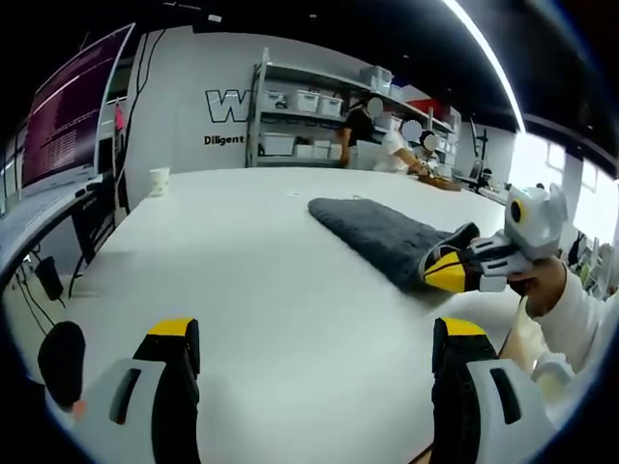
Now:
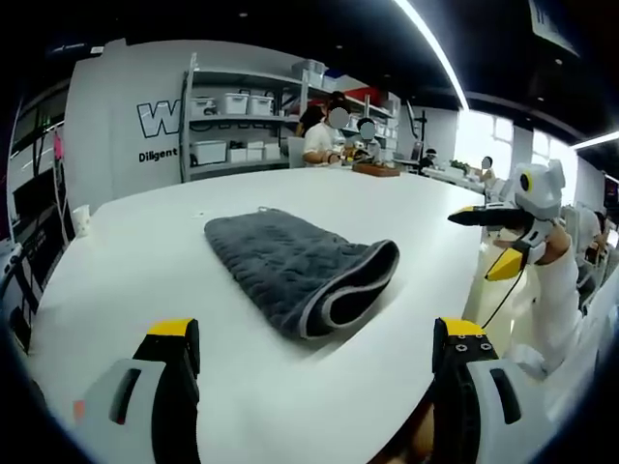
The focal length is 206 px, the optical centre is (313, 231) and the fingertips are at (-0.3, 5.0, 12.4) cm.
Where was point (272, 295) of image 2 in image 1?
[397, 258]
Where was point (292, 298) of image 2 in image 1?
[412, 261]
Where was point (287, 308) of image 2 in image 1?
[411, 269]
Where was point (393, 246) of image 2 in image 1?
[474, 227]
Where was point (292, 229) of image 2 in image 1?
[393, 216]
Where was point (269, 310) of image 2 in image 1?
[393, 271]
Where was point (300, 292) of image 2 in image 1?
[419, 258]
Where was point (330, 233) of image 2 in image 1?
[424, 223]
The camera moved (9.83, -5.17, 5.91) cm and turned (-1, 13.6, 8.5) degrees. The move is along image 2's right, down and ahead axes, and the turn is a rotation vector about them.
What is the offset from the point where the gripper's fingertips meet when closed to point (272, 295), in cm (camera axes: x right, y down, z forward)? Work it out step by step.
Match in image 1: (397, 258)
Lens distortion: too large to triangulate
Depth by eye ~ 21.7 cm
Right of the camera ~ -4.6 cm
Down from the camera ~ 7.0 cm
Offset = (right, down, depth) - fingertips = (-4.6, 7.0, 21.7) - (-0.3, 5.0, 12.4) = (-4.3, 2.0, 9.3) cm
Between the fingers? no
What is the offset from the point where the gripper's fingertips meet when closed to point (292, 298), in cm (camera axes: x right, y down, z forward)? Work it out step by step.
Match in image 1: (412, 261)
Lens distortion: too large to triangulate
Depth by eye ~ 21.0 cm
Right of the camera ~ -2.2 cm
Down from the camera ~ 7.1 cm
Offset = (right, down, depth) - fingertips = (-2.2, 7.1, 21.0) - (-0.3, 5.0, 12.4) = (-1.9, 2.1, 8.6) cm
Between the fingers? no
